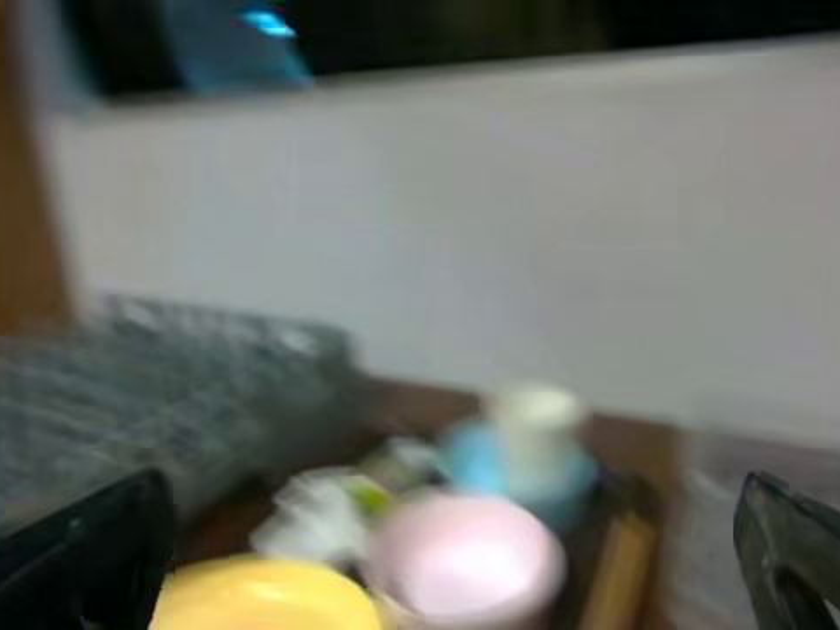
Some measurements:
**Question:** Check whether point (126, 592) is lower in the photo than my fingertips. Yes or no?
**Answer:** yes

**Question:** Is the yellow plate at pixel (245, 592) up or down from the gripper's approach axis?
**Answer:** down

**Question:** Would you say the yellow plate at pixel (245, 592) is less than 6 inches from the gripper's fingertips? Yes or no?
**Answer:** no

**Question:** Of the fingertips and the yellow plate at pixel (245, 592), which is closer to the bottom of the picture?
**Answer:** the yellow plate at pixel (245, 592)

